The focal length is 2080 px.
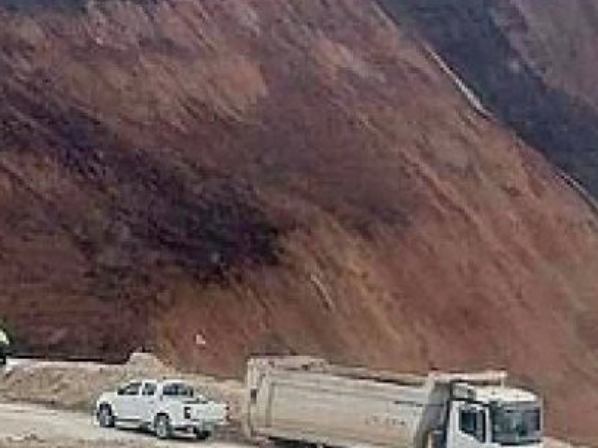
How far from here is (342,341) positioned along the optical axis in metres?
68.7

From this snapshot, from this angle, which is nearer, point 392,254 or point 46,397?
point 46,397

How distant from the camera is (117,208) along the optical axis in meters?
71.3

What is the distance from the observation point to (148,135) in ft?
253

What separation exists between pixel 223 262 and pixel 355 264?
17.6 ft

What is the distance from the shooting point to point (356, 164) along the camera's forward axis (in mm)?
78013

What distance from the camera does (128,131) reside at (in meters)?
77.2

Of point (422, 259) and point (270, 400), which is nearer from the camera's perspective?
point (270, 400)

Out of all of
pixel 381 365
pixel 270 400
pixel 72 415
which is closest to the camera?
pixel 270 400

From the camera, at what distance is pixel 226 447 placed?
4403 centimetres

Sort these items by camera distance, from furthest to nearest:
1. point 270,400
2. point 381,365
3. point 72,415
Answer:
1. point 381,365
2. point 72,415
3. point 270,400

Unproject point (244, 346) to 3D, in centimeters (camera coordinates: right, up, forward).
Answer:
(-178, -396, 6749)

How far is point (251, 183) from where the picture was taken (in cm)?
7519

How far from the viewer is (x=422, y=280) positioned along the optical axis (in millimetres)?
73233

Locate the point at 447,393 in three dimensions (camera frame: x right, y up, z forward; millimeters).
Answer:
(2610, -2989, 37119)

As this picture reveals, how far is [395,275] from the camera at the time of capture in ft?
239

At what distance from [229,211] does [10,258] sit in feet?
26.1

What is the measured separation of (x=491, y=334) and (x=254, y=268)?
879 cm

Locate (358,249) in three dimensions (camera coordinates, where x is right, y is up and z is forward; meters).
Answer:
(2.04, -0.89, 72.65)

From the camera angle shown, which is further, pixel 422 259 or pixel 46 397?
pixel 422 259

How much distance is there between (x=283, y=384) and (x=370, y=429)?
2.33 metres

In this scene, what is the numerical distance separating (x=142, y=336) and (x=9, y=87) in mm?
15421

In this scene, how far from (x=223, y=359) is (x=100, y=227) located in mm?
6765
